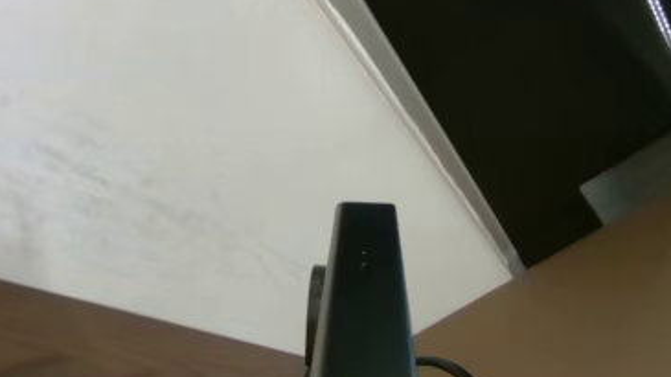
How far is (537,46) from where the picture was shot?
63.8cm

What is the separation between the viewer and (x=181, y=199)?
1.734 ft

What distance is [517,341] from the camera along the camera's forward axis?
103.2cm

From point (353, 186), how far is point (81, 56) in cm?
31.2

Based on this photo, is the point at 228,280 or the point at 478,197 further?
the point at 478,197

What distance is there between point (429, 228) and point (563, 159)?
23.5 cm

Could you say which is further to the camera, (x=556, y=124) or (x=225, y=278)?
(x=556, y=124)

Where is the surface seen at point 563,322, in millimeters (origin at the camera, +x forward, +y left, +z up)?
(1009, -396, -233)

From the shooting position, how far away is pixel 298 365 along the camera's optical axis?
959 millimetres

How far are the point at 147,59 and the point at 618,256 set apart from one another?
89.1cm

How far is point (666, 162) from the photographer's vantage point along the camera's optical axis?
40.30 inches

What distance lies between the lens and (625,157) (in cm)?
93.5

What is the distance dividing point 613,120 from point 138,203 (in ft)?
2.12

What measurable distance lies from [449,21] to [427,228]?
306mm

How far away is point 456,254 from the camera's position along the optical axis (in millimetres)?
894

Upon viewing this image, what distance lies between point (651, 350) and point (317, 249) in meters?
0.60

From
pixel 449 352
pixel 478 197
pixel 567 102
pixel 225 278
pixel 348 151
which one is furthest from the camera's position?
pixel 449 352

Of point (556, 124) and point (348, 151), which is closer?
point (348, 151)

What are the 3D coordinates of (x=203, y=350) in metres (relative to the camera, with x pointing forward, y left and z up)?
(0.734, 0.164, -0.202)

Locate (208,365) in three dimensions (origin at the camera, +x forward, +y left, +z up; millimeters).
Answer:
(727, 156, -218)

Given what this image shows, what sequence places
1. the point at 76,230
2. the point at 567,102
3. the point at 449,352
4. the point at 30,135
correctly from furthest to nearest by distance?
the point at 449,352 → the point at 567,102 → the point at 76,230 → the point at 30,135

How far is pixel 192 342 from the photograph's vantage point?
0.72m

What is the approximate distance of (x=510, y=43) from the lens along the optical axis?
0.61 metres
